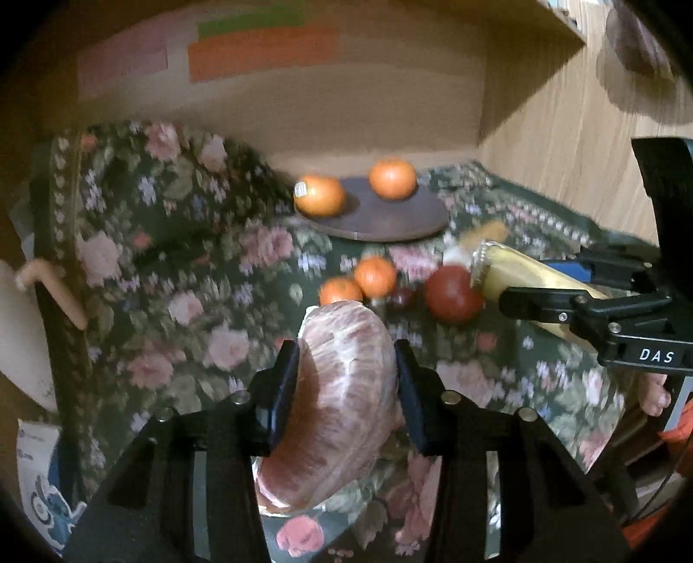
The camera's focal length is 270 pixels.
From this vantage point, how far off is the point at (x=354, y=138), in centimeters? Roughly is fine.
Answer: 39
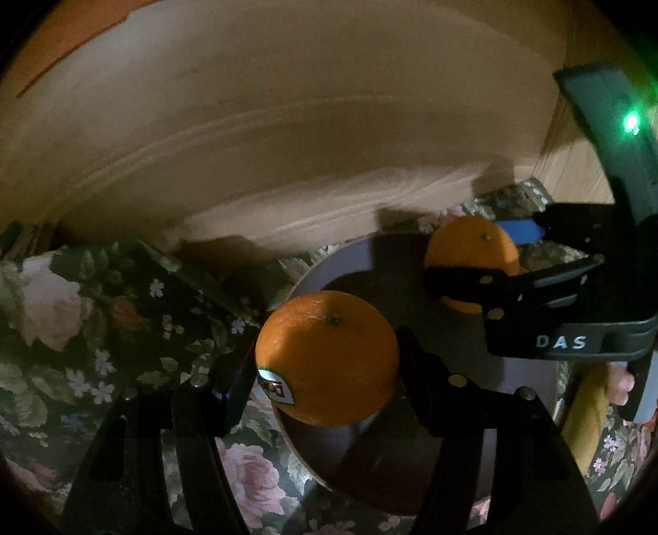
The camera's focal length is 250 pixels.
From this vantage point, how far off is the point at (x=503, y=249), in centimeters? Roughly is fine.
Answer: 13
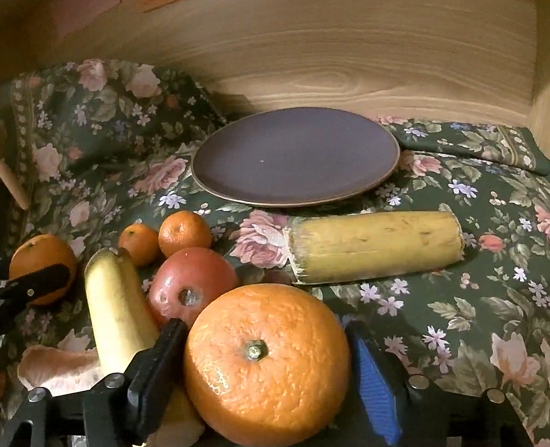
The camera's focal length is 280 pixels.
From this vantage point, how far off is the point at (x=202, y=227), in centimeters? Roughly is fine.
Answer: 19
